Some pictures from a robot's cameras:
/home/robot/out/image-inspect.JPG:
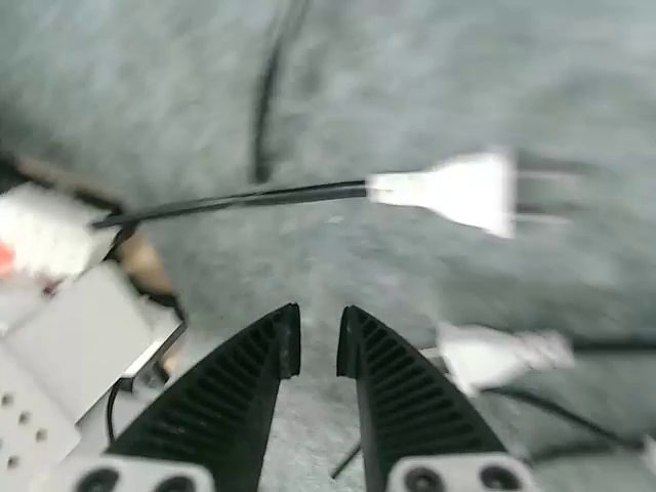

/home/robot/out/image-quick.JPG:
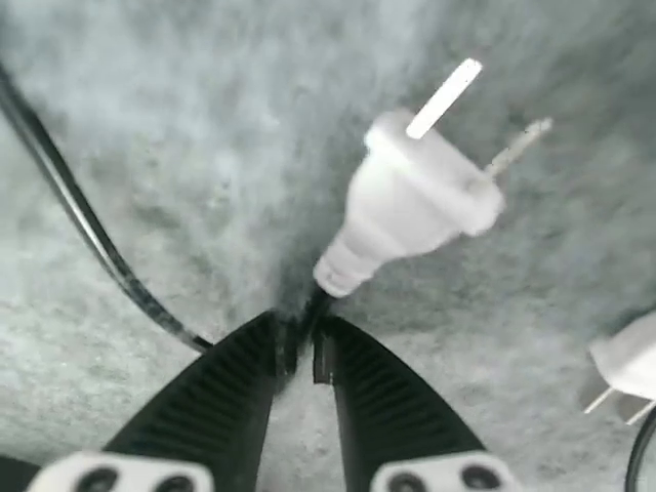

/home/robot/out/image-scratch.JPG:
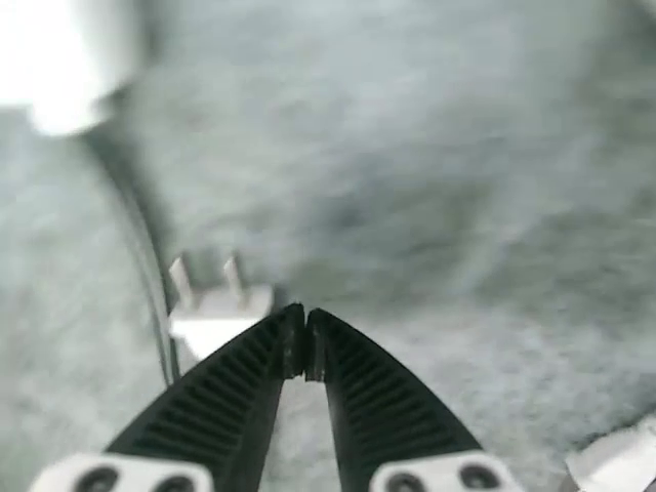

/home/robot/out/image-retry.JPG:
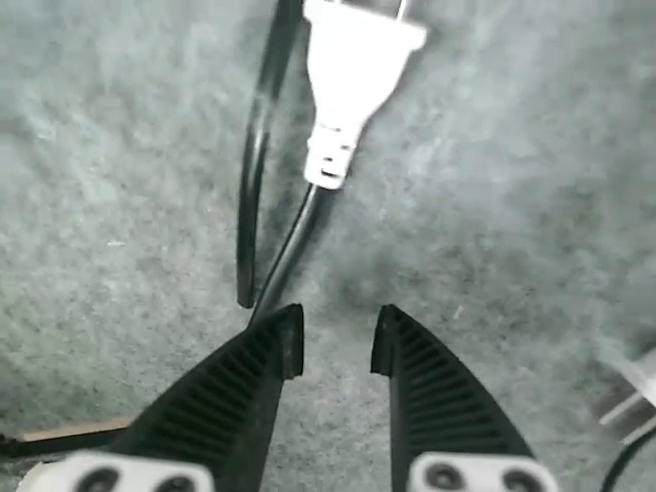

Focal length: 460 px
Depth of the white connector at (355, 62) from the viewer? The distance from the camera to the white connector at (355, 62) comes out to 11.0 centimetres.
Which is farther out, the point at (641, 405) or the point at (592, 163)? Of the point at (641, 405) and the point at (592, 163), the more remote from the camera is the point at (641, 405).
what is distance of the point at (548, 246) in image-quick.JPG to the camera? Along the camera's viewing axis, the point at (548, 246) in image-quick.JPG is 10.2 centimetres out.
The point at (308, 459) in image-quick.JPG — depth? The point at (308, 459) in image-quick.JPG lies at roughly 18.9 centimetres from the camera.
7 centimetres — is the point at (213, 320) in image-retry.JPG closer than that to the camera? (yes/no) No.
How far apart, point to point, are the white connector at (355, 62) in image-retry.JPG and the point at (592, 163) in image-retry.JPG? Taking depth into account, the white connector at (355, 62) in image-retry.JPG and the point at (592, 163) in image-retry.JPG are 6.8 centimetres apart.
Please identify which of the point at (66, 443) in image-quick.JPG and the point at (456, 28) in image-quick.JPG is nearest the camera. Comparing the point at (66, 443) in image-quick.JPG and the point at (456, 28) in image-quick.JPG, the smaller distance from the camera belongs to the point at (456, 28) in image-quick.JPG.
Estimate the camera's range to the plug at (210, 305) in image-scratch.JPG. The plug at (210, 305) in image-scratch.JPG is at a depth of 13.6 centimetres.
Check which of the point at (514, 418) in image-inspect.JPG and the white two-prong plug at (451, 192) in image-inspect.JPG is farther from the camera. Between the point at (514, 418) in image-inspect.JPG and the white two-prong plug at (451, 192) in image-inspect.JPG, the object deeper in the scene is the point at (514, 418) in image-inspect.JPG.
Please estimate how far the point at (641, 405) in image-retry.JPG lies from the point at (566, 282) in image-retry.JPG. The point at (566, 282) in image-retry.JPG lies at a distance from the point at (641, 405) in image-retry.JPG of about 6.2 centimetres.
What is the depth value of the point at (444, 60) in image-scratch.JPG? Along the camera's viewing axis, the point at (444, 60) in image-scratch.JPG is 9.9 centimetres out.
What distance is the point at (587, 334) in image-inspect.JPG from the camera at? Measured from the camera, the point at (587, 334) in image-inspect.JPG is 15.7 centimetres away.
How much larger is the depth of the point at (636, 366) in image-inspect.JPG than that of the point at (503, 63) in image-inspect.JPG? With the point at (503, 63) in image-inspect.JPG set to zero depth, the point at (636, 366) in image-inspect.JPG sits at 3.6 centimetres.
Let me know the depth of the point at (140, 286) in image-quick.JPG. Measured from the camera, the point at (140, 286) in image-quick.JPG is 12.5 centimetres away.
